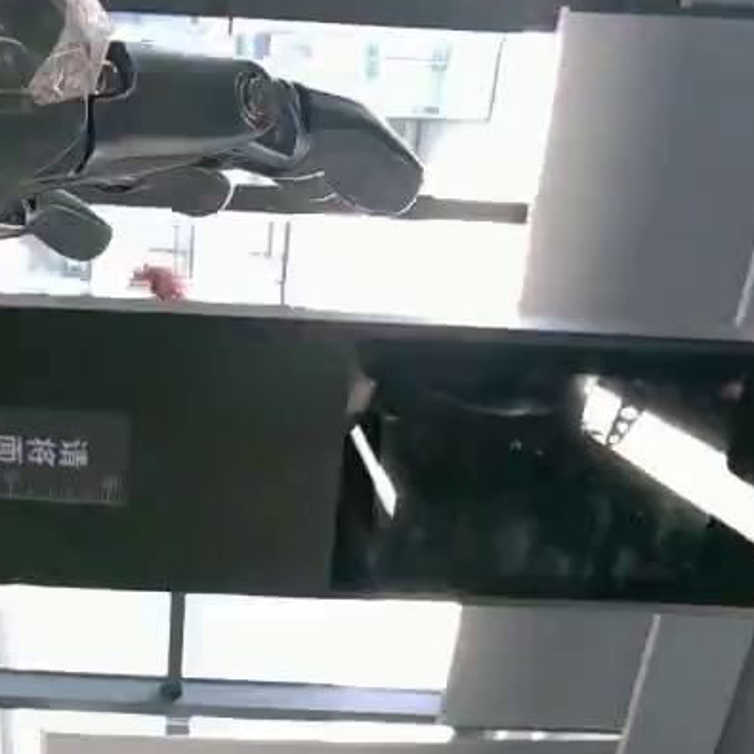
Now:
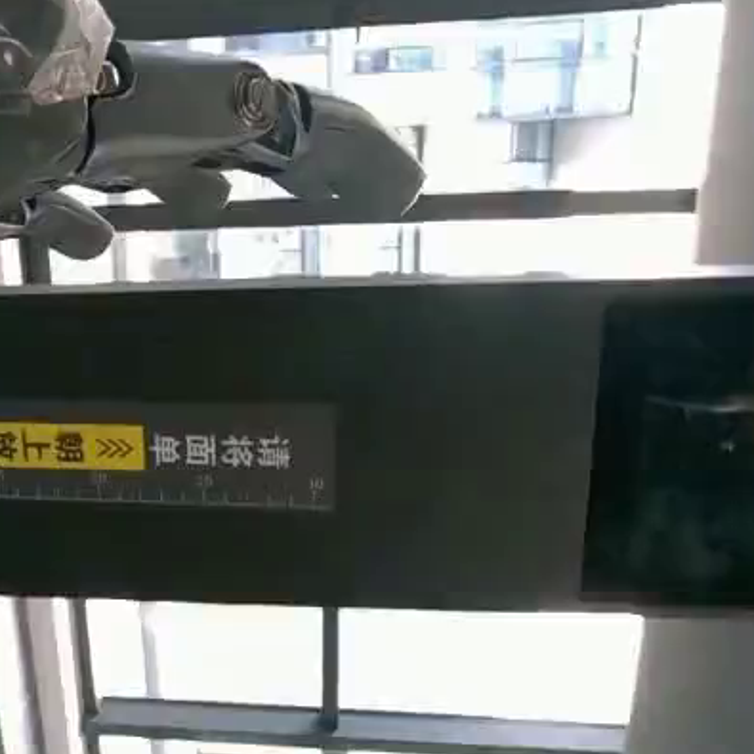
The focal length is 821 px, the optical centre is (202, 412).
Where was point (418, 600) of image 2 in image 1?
[197, 586]
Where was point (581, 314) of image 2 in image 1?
[337, 349]
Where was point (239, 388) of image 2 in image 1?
[46, 396]
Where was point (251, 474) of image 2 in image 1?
[53, 472]
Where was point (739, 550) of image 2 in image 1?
[456, 549]
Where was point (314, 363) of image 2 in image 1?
[112, 378]
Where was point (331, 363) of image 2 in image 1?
[127, 379]
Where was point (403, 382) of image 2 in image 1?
[189, 399]
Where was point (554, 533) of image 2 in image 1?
[311, 531]
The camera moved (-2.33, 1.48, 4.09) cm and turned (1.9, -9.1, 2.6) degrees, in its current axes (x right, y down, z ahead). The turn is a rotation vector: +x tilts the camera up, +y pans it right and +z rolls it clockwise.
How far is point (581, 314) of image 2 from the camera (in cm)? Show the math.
Match in image 1: (337, 349)
Lens distortion: small
Without the rotation = (337, 349) rotated by (-1.9, 9.1, -2.6) degrees = (473, 365)
Parallax in x = 473 - 581 = -108 px
Pixels from centre = 473 - 202 = 271 px
Depth = (focal length × move right - pixels from centre × move ahead) / parallax = (821 × (-2.33) - 271 × 4.09) / (-108) = (-1912.93 - 1108.39) / (-108) = -3021.32 / (-108) = 28.0 cm
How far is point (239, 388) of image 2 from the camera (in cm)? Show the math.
Match in image 1: (46, 396)
Lens distortion: small
Without the rotation = (46, 396) rotated by (-1.9, 9.1, -2.6) degrees = (178, 427)
Parallax in x = 178 - 239 = -61 px
Pixels from centre = 178 - 202 = -24 px
Depth = (focal length × move right - pixels from centre × move ahead) / parallax = (821 × (-2.33) - (-24) × 4.09) / (-61) = (-1912.93 - (-98.16)) / (-61) = -1814.77 / (-61) = 29.8 cm
